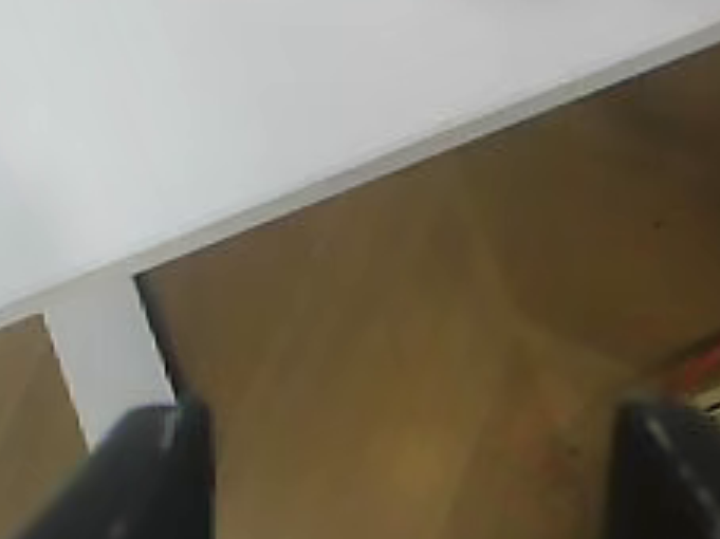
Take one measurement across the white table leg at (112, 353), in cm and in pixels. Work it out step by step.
Actual span: about 6.2 cm
Edge pixels: (64, 370), (154, 339)
Span in the image = sqrt((154 - 64)^2 + (370 - 339)^2) = 95 px
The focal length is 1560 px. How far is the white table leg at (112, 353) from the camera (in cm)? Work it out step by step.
Depth = focal length * actual span / span in the image = 1560 * 6.2 / 95 = 101.8 cm
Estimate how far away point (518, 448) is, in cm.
104.0
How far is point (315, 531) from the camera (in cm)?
102.9
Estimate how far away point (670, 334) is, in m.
1.055
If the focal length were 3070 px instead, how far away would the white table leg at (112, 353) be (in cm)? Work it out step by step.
Depth = focal length * actual span / span in the image = 3070 * 6.2 / 95 = 200.4 cm
